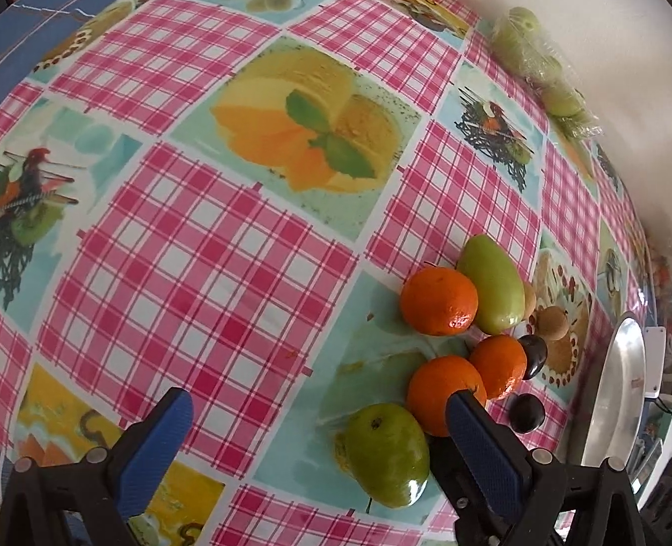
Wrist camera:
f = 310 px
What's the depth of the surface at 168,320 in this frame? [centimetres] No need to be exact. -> 12 centimetres
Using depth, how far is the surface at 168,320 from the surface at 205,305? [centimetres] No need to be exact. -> 2 centimetres
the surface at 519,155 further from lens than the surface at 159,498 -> yes
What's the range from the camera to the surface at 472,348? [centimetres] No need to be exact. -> 17 centimetres
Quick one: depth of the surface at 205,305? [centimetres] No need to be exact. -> 12 centimetres
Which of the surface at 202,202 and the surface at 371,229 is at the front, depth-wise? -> the surface at 202,202
